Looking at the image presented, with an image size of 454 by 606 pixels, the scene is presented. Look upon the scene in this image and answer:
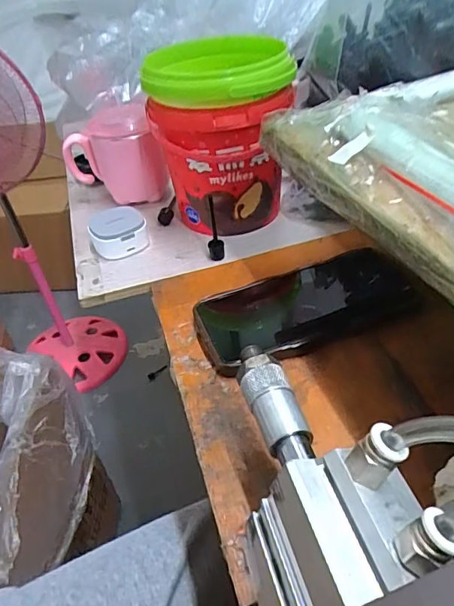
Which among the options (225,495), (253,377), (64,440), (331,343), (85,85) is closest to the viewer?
(253,377)

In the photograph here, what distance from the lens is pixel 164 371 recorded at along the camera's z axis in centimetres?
131.3

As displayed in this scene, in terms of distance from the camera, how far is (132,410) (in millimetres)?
1241

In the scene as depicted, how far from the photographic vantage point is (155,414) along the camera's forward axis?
1224 mm

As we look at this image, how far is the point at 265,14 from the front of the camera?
0.501 m

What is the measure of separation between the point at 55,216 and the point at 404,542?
4.812 feet

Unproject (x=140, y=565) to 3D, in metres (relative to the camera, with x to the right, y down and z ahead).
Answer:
(-0.073, 0.219, 0.396)

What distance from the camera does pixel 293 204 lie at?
0.495 m

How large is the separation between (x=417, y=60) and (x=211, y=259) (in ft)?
0.783

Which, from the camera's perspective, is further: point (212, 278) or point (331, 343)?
point (212, 278)

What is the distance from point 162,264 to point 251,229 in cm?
9.8

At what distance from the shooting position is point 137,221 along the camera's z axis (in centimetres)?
45.7

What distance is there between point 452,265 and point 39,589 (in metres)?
0.396

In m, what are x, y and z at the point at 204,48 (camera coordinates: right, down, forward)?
(-0.021, -0.237, 0.441)

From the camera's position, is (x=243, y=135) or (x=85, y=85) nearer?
(x=243, y=135)

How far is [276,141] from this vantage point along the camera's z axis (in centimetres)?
32.0

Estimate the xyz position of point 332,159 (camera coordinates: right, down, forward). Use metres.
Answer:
(0.060, -0.081, 0.268)

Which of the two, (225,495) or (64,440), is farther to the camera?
(64,440)

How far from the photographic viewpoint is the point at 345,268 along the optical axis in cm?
54.0

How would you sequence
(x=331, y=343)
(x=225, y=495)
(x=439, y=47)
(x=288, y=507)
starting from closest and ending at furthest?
(x=288, y=507) < (x=225, y=495) < (x=331, y=343) < (x=439, y=47)

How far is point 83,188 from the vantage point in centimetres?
56.8

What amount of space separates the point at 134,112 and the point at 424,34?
10.86 inches

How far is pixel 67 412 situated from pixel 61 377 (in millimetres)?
54
